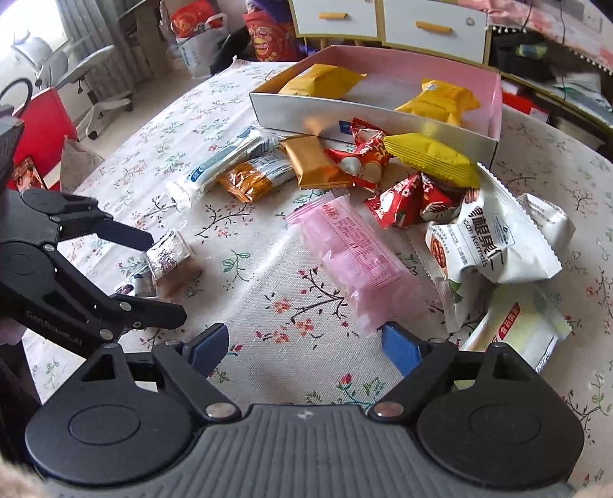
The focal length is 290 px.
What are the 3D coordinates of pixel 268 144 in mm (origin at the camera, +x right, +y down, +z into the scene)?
(-35, -114, 263)

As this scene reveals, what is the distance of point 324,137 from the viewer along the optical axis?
269 mm

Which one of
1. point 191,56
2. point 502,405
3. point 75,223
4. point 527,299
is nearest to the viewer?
point 502,405

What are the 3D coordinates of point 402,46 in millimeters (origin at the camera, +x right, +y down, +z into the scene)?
(356, -770, 768)

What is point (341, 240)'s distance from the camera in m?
0.162

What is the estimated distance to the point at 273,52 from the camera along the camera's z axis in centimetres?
112.9

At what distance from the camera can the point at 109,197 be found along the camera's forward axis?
0.300 meters

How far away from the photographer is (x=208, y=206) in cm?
24.8

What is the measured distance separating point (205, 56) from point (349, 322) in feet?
5.750

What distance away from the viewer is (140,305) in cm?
14.5

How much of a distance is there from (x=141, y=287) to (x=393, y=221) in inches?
7.03

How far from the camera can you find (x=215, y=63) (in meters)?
1.219

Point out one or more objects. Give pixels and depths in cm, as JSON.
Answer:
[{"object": "pink-lined box", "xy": [345, 115], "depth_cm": 23.1}, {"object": "pink wafer pack", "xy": [353, 257], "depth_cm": 15.4}]

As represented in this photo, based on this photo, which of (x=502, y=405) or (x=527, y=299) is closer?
(x=502, y=405)

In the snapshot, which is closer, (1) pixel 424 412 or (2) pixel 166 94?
(1) pixel 424 412

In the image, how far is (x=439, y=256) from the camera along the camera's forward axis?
147mm

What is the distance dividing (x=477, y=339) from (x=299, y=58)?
4.848 ft

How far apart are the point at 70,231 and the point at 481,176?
276 mm
